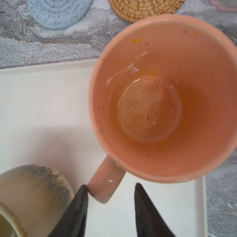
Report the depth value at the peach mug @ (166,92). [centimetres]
Maybe 15.8 cm.
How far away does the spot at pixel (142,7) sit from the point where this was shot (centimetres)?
Looks like 17.1 cm.
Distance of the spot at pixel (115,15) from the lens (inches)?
It's about 7.1 in away.
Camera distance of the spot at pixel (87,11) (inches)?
I'd estimate 7.3 in.
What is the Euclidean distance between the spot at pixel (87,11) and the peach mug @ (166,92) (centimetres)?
roughly 15.5 cm
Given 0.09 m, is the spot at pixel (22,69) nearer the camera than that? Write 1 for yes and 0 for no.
0
